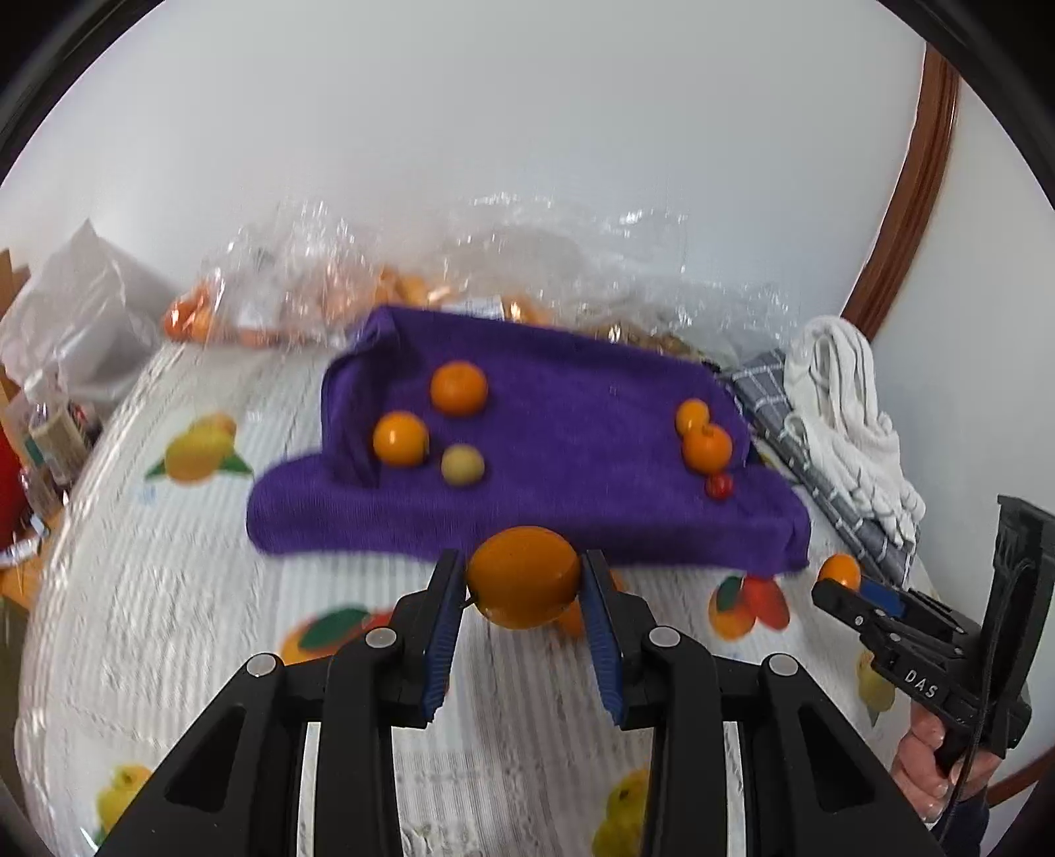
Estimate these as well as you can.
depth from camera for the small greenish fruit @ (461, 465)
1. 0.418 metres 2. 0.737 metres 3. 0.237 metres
3

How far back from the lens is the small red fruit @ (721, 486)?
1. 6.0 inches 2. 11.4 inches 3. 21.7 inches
2

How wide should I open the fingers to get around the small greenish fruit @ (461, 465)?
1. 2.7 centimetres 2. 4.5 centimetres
1

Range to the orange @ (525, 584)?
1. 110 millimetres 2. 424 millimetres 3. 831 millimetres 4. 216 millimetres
1

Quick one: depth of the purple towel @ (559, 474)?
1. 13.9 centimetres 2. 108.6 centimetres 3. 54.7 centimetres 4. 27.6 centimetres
4

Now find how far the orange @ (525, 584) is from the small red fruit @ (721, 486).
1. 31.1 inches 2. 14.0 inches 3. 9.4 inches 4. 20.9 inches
3

